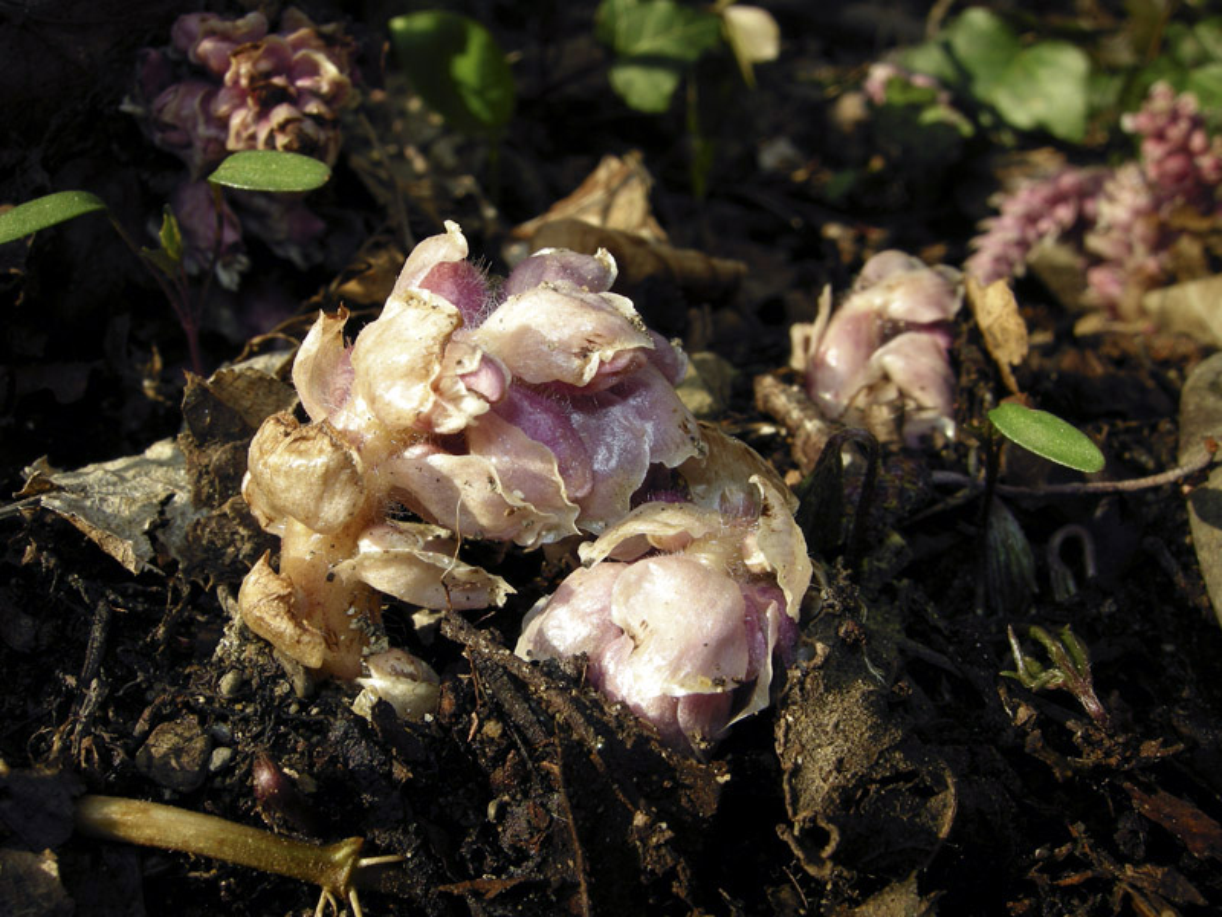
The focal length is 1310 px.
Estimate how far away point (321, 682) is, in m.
0.17
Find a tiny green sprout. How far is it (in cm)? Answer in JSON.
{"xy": [1047, 436], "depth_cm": 17.0}
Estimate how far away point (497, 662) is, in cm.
16.4
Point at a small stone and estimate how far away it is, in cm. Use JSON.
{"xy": [176, 755], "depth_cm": 16.5}
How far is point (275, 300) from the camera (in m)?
0.23
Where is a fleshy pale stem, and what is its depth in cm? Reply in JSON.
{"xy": [220, 841], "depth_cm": 15.6}
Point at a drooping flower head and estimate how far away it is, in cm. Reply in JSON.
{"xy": [683, 613], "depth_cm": 15.8}
